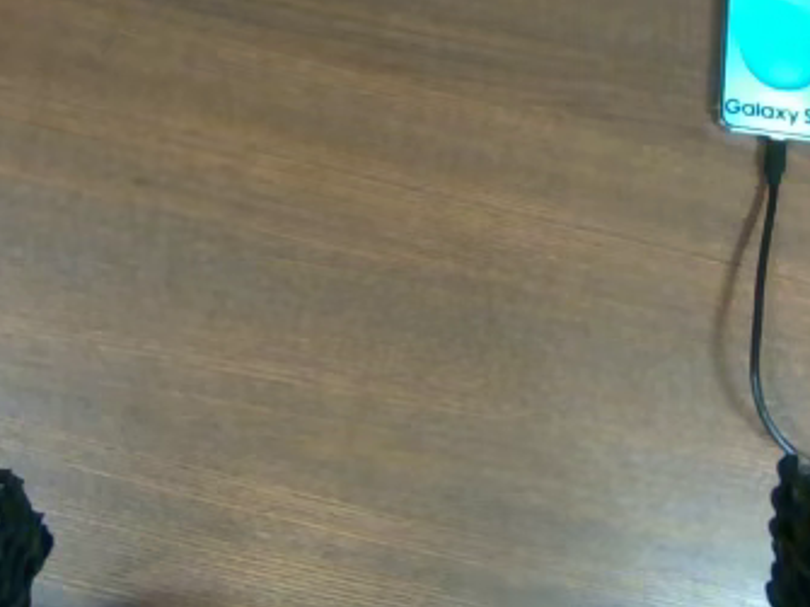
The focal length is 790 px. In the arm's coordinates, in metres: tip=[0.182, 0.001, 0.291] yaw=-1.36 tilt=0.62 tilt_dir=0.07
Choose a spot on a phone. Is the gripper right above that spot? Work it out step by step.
Phone: pixel (784, 30)
Where the gripper would land: (348, 396)
Gap right in the picture ~ 0.239 m
Gap up in the picture ~ 0.204 m
Picture right, in the arm's axes = (cos(yaw), sin(yaw)) = (cos(-1.36), sin(-1.36)) = (0.209, -0.978)
Picture up, in the arm's axes = (-sin(yaw), cos(yaw)) = (0.978, 0.209)
Move = gap right * picture right + gap up * picture up = 0.239 * (0.209, -0.978) + 0.204 * (0.978, 0.209) = (0.249, -0.191) m
Goal = tip + move = (0.182, 0.001) + (0.249, -0.191) = (0.431, -0.190) m
Distance to move = sqrt(0.249**2 + (-0.191)**2) = 0.314 m
Lined up (within 0.02 m)? 0.314 >= 0.02, so no
